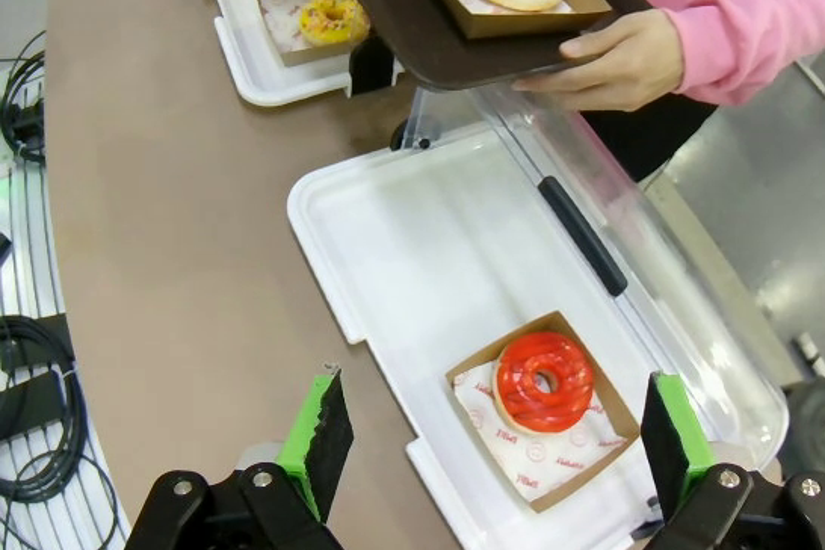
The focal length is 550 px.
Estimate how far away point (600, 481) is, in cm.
44.9
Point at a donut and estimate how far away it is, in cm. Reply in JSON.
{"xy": [532, 408], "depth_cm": 45.3}
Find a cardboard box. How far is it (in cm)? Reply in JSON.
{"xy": [626, 426], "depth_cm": 47.5}
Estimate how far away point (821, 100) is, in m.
2.663
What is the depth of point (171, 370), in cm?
42.3
